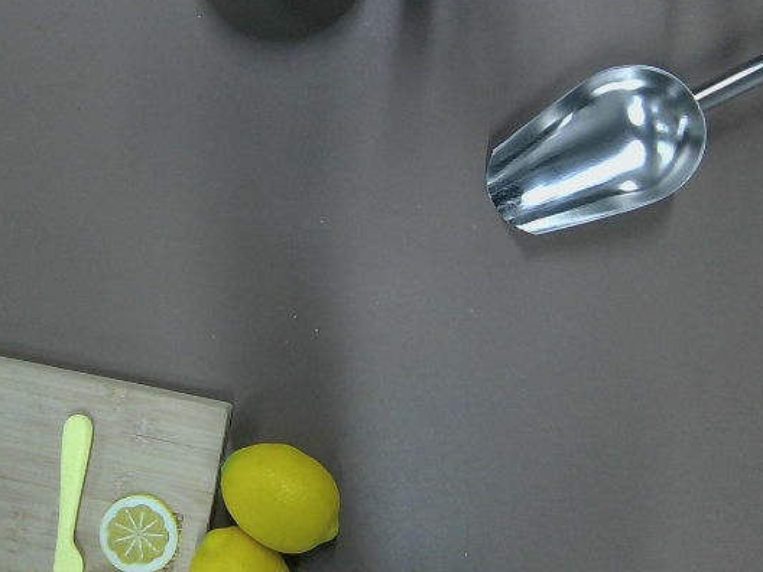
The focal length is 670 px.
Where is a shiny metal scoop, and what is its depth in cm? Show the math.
Pixel: (619, 142)
Edge pixels: (624, 67), (667, 195)
Size in pixels = √((667 - 624)² + (195 - 67)²) = 135 px
Actual size ≈ 9.5 cm
Distance from the camera = focal length × actual size / size in pixels = 670 × 9.5 / 135 = 47.1 cm
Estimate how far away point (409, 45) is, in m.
0.516
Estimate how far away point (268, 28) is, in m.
0.524
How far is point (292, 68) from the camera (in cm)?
52.2
